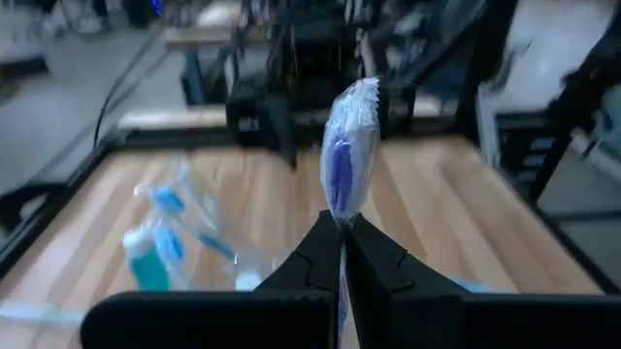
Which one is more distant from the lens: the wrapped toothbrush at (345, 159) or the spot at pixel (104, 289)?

Probably the spot at pixel (104, 289).

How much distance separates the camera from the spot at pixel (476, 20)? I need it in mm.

About 528 mm.

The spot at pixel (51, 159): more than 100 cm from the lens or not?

Yes

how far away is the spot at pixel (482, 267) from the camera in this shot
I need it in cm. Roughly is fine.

It's about 40 cm away.

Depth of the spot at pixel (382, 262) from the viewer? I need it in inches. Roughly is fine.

Roughly 3 in.

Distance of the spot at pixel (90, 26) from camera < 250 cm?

No

